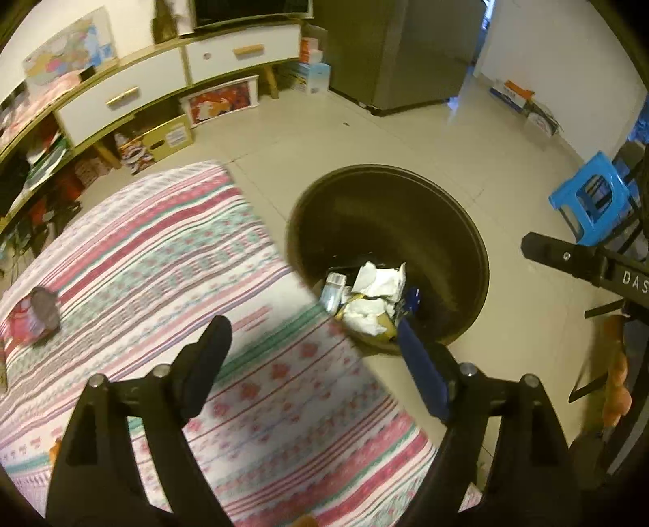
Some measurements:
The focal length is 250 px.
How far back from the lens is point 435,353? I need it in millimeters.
78 millimeters

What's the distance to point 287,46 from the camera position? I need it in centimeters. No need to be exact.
74 centimeters

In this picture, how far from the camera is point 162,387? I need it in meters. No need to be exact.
0.06 meters

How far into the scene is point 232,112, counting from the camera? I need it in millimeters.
894 millimeters

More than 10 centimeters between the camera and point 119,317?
yes

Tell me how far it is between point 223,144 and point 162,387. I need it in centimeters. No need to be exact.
88 centimeters

